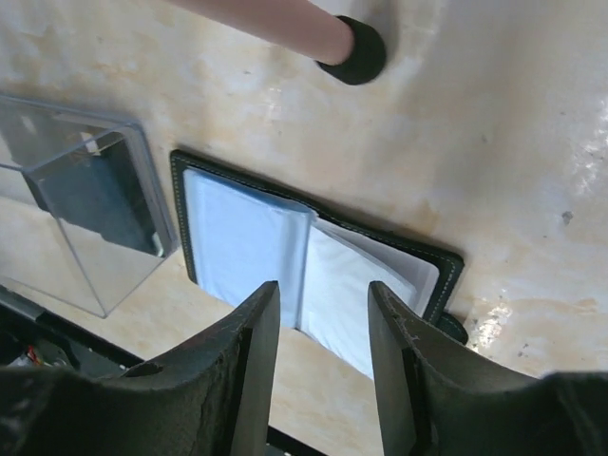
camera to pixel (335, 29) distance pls Approximately 11.7 centimetres.
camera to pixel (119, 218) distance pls Approximately 24.8 centimetres.
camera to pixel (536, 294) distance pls Approximately 17.3 centimetres.
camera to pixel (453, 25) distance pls Approximately 13.1 centimetres.
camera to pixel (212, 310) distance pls Approximately 30.6 centimetres.
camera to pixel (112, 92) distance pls Approximately 22.2 centimetres.
